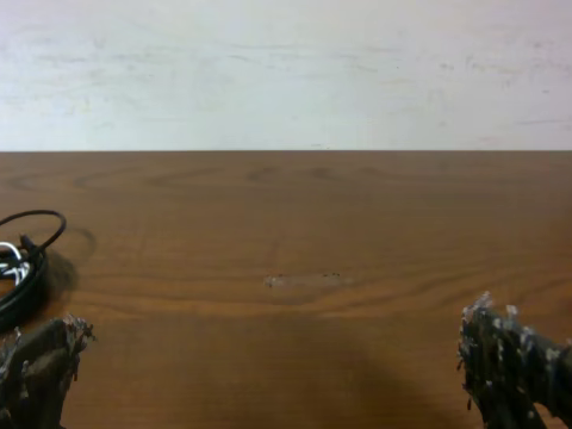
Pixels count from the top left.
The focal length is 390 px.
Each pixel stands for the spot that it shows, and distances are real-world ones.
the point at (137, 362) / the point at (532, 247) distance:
40.2 centimetres.
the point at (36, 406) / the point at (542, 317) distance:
37.5 centimetres.
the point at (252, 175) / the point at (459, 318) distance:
31.6 centimetres.
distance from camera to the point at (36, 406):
8.0 centimetres.
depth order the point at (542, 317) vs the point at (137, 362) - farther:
The point at (542, 317).
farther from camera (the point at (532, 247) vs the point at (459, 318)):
The point at (532, 247).
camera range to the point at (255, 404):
25.6 centimetres.
